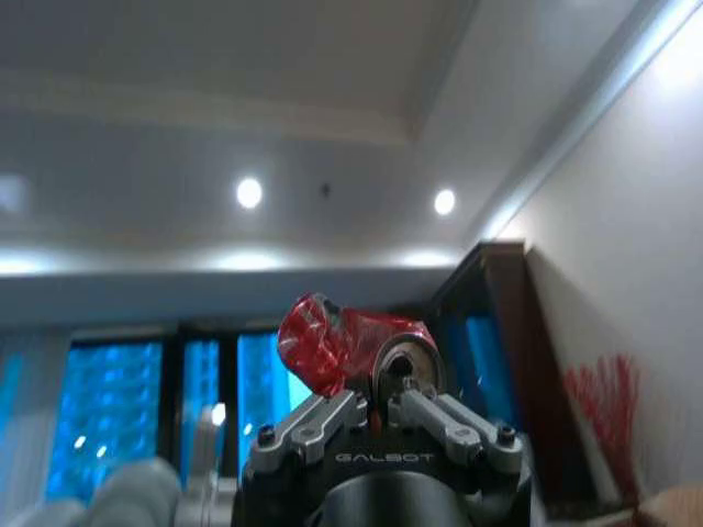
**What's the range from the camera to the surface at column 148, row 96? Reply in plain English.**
The camera's distance to the surface at column 148, row 96 comes out to 1.63 m.

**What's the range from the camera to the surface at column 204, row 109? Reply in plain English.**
The camera's distance to the surface at column 204, row 109 comes out to 1.70 m.

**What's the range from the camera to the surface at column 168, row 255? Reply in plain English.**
The camera's distance to the surface at column 168, row 255 comes out to 2.22 m.

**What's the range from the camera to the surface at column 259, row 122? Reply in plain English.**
The camera's distance to the surface at column 259, row 122 comes out to 1.78 m.

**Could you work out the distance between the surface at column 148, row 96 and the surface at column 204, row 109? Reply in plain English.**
The 3D distance between the surface at column 148, row 96 and the surface at column 204, row 109 comes to 0.24 m.

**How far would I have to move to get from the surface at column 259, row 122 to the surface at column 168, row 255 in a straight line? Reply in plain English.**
The segment joining the surface at column 259, row 122 and the surface at column 168, row 255 has a length of 0.95 m.

